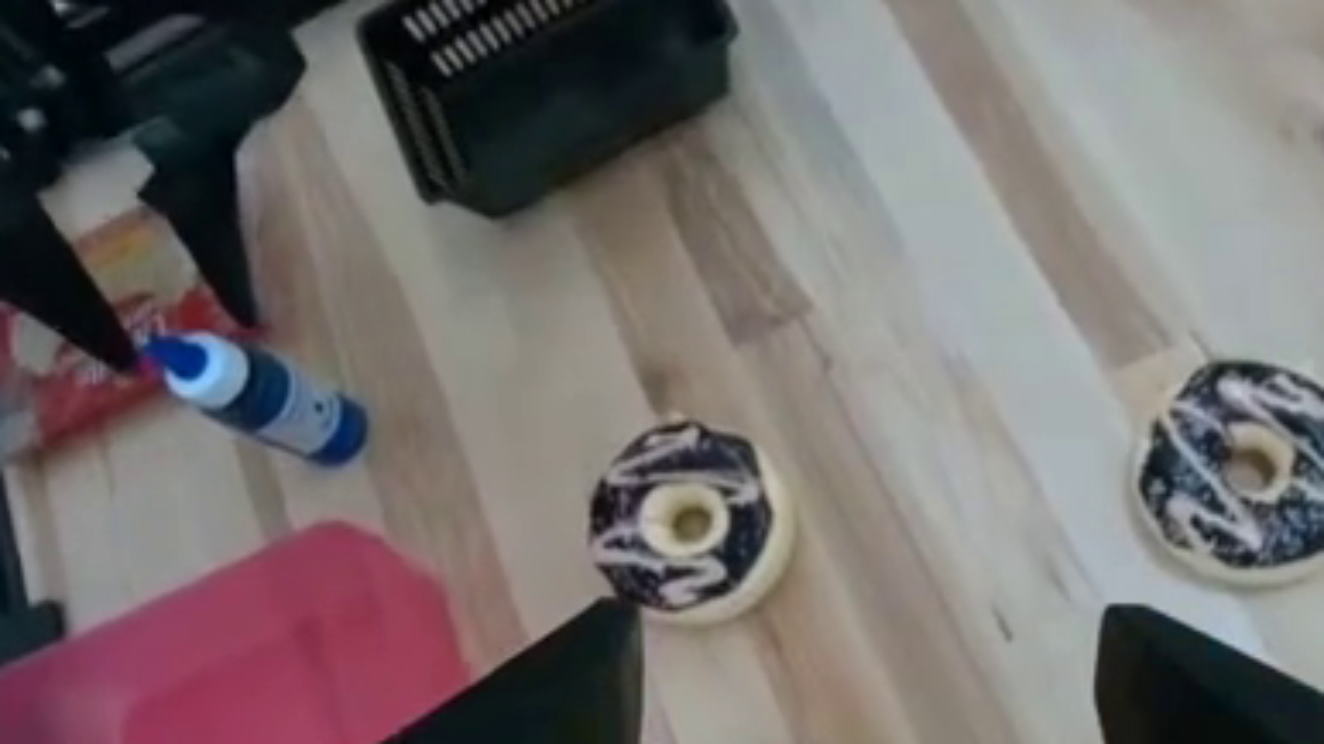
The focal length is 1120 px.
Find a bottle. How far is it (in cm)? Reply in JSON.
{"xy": [262, 399], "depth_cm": 45.6}
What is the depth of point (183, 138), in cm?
37.2
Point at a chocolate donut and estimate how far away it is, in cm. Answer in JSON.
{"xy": [1253, 464], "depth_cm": 40.6}
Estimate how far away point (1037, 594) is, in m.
0.43
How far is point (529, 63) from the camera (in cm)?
55.0
